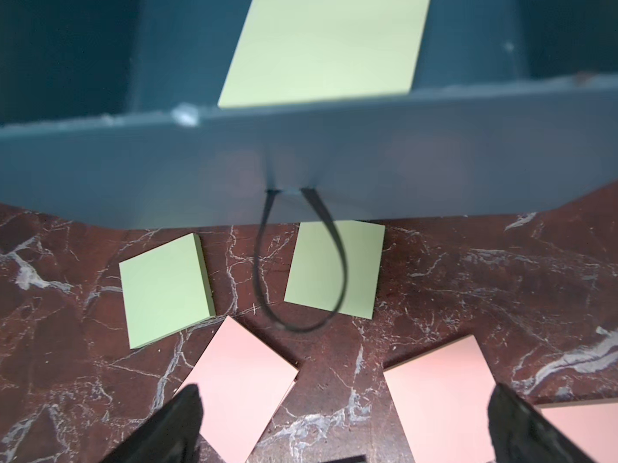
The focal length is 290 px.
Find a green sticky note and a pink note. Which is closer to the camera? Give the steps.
Green sticky note: pixel (167, 293), depth ≈ 27.0 cm
Pink note: pixel (441, 386), depth ≈ 22.6 cm
Comparison: 22.6 < 27.0
Closer: pink note
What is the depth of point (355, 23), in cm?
11.8
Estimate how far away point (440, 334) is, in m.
0.244
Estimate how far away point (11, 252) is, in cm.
30.8
